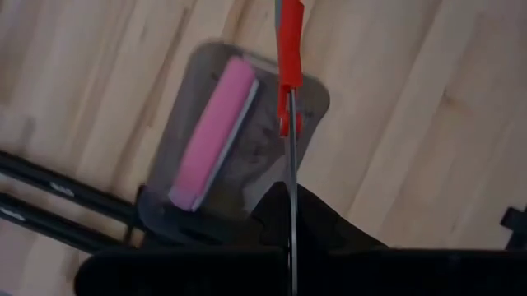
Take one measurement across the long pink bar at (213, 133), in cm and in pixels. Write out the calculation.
Actual size: about 3.9 cm
Edges: (196, 125), (231, 143)
Size in pixels = sqrt((231 - 196)^2 + (143 - 125)^2) = 39 px
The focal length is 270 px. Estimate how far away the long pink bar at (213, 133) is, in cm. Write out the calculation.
Depth = focal length * actual size / size in pixels = 270 * 3.9 / 39 = 27.0 cm
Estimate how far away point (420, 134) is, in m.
0.330
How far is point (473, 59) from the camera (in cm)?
32.1
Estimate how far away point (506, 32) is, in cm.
31.7
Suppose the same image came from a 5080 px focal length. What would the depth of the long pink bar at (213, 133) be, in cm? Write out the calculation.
Depth = focal length * actual size / size in pixels = 5080 * 3.9 / 39 = 508.0 cm
